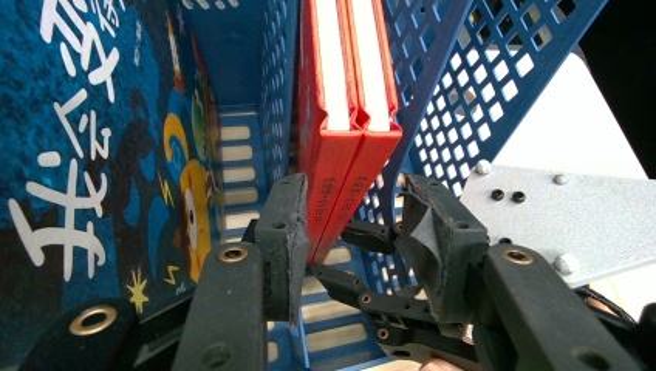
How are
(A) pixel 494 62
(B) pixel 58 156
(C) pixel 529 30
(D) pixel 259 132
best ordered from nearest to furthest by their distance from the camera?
1. (B) pixel 58 156
2. (C) pixel 529 30
3. (A) pixel 494 62
4. (D) pixel 259 132

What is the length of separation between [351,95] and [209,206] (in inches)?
7.11

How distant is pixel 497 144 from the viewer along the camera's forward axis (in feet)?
0.845

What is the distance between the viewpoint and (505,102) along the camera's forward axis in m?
0.246

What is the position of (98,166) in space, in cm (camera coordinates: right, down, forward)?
(-6.6, -0.6, 9.6)

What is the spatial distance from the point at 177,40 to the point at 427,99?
15.4 centimetres

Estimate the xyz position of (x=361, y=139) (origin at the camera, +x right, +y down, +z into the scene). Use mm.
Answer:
(10, -13, 96)

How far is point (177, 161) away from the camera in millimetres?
174

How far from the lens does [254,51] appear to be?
28.6cm

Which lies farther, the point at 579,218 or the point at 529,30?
the point at 529,30

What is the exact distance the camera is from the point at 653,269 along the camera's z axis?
400mm

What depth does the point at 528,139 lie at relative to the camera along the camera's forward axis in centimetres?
43.8

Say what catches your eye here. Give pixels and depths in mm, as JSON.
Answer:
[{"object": "blue picture book", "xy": [93, 155], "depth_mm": 95}]

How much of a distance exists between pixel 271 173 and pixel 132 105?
6.85 inches

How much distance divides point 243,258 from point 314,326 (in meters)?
0.256

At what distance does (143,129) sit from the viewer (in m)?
0.133

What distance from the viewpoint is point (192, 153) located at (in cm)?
21.1

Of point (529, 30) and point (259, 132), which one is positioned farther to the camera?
point (259, 132)
